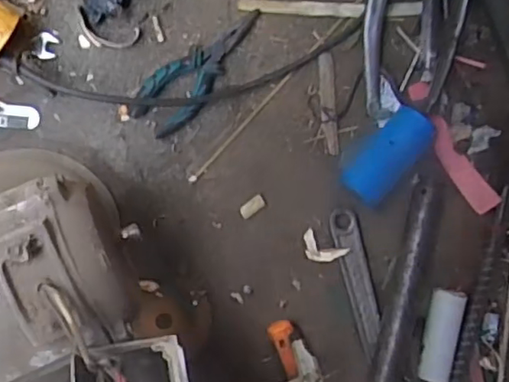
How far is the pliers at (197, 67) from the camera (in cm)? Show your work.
Opposite edges: (131, 116), (258, 15)
Real span across the line of sight: about 16.4 cm
Apparent span = sqrt((258 - 131)^2 + (116 - 15)^2) = 162 px
Focal length: about 600 px
Depth = focal length * real span / apparent span = 600 * 16.4 / 162 = 60.7 cm
